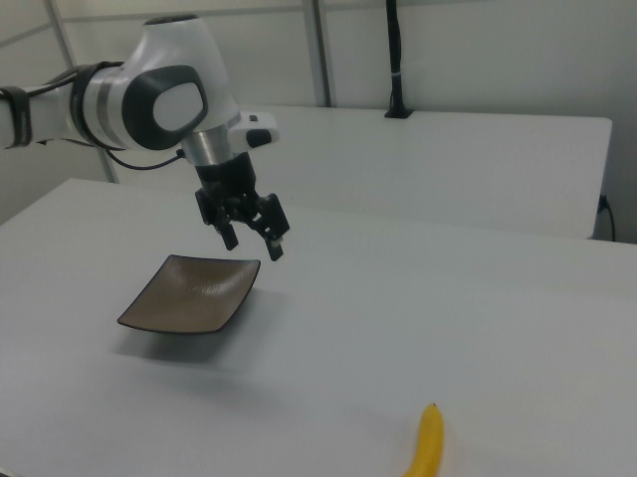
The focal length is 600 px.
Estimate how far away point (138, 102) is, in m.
0.657
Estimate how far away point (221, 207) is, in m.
0.855
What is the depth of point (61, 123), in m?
0.712
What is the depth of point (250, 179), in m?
0.824
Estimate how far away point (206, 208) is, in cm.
89.6
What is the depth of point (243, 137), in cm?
77.8
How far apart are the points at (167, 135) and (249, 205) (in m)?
0.178
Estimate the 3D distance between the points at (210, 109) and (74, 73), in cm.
17.0
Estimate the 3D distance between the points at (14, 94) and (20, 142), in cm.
5.2
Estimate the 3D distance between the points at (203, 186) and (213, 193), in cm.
1.9
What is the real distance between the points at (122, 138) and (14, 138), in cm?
11.4
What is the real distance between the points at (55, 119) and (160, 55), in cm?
14.7
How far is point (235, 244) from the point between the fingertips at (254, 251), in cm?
4.3
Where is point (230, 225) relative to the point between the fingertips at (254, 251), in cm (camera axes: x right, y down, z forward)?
-3.8, -4.1, 1.2
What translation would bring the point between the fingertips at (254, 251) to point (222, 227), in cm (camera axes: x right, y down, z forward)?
-4.8, -3.7, 0.1
